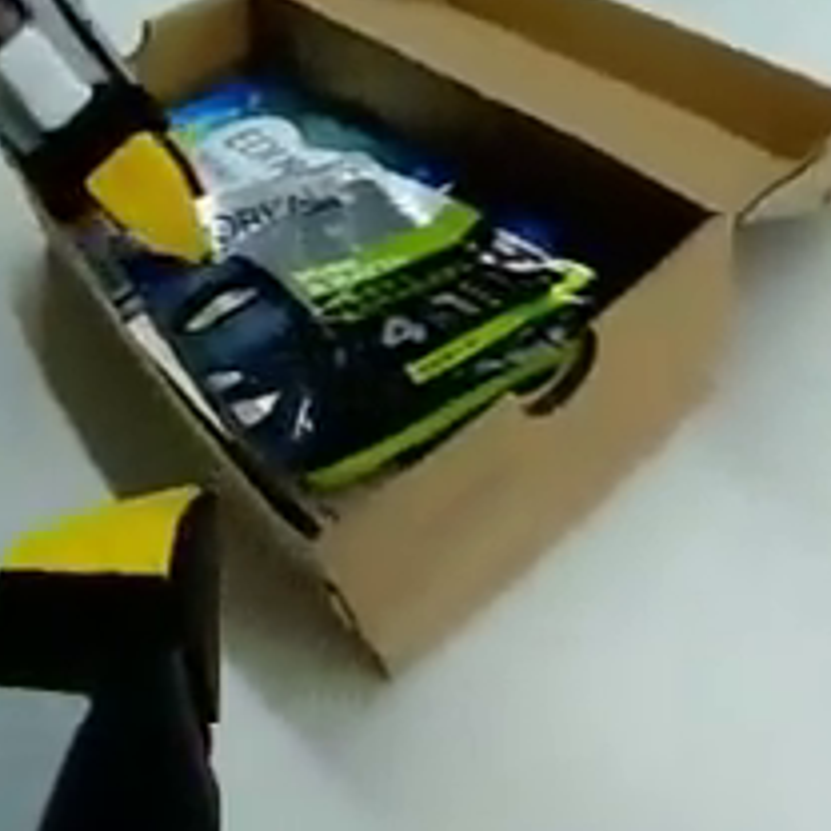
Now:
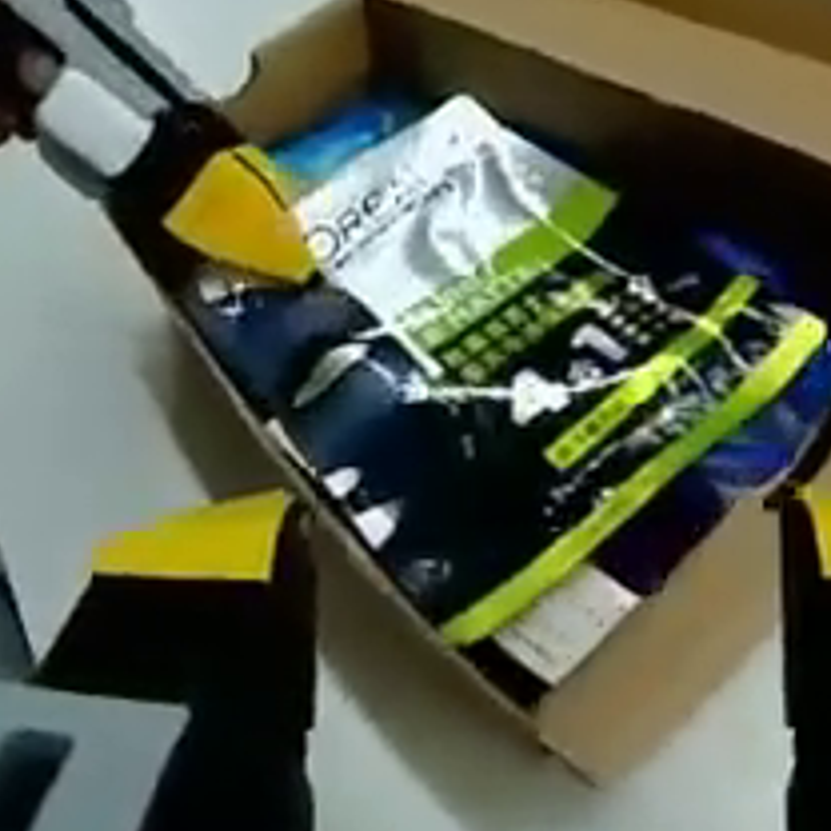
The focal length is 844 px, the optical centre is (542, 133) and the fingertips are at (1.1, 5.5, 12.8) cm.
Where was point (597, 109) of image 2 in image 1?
[440, 104]
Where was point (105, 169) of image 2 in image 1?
[43, 123]
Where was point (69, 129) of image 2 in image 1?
[21, 81]
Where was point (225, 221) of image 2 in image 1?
[139, 194]
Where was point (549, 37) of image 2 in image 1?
[407, 39]
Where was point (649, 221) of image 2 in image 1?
[468, 196]
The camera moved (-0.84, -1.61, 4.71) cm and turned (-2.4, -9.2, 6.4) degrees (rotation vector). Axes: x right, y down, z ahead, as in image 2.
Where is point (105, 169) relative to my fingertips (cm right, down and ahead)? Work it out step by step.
Same point in image 1: (43, 123)
Lens distortion: too large to triangulate
Estimated depth ≈ 22.1 cm
Right of the camera ≈ -12.7 cm
Down from the camera ≈ 1.1 cm
From the fingertips = (right, down, depth) - fingertips = (-12.7, 1.1, 22.1) - (1.1, 5.5, 12.8) = (-13.8, -4.4, 9.3) cm
Would the fingertips close on that exact spot? no
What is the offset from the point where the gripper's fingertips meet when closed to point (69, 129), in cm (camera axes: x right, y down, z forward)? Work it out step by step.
Same point in image 1: (21, 81)
Lens distortion: too large to triangulate
Estimated depth ≈ 21.6 cm
Right of the camera ≈ -13.6 cm
Down from the camera ≈ -0.1 cm
From the fingertips = (right, down, depth) - fingertips = (-13.6, -0.1, 21.6) - (1.1, 5.5, 12.8) = (-14.7, -5.6, 8.8) cm
Would the fingertips close on that exact spot? no
